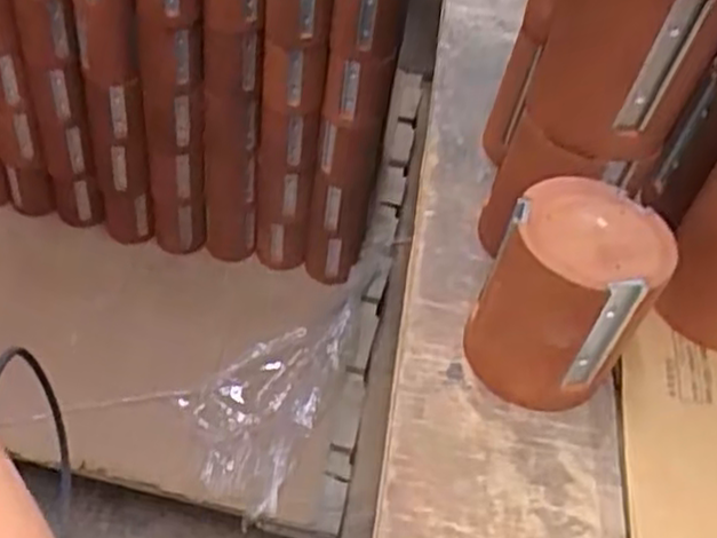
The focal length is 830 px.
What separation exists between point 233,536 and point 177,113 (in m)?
0.524

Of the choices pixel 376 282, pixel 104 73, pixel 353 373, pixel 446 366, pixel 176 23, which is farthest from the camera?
pixel 376 282

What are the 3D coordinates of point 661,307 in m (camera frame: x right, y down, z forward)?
(0.163, 0.021, 0.467)

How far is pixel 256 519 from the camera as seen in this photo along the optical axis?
37.45 inches

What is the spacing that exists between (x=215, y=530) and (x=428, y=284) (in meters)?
0.637

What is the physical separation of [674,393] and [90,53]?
758 mm

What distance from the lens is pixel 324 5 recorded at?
849 millimetres

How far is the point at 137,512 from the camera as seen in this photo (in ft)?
3.332

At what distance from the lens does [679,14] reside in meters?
0.405

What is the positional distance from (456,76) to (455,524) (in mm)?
372

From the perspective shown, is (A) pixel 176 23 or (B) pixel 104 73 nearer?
(A) pixel 176 23

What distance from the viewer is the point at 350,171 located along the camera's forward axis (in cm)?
99.8

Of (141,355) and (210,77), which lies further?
(141,355)

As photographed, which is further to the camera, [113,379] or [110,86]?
[113,379]

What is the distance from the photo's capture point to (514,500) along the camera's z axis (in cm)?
41.9

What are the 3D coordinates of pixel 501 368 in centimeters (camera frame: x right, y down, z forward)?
(7.5, 5.2, 44.6)

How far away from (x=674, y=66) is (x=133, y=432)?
0.760 metres

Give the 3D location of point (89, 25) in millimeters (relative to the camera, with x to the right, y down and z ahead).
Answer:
(-308, -279, 927)

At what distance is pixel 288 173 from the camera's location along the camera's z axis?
3.400 feet

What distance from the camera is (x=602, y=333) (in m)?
0.420

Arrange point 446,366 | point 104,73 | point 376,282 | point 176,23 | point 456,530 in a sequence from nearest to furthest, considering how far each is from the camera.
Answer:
point 456,530
point 446,366
point 176,23
point 104,73
point 376,282

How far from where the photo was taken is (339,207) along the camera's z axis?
104.9 cm

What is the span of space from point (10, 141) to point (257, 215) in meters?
0.345
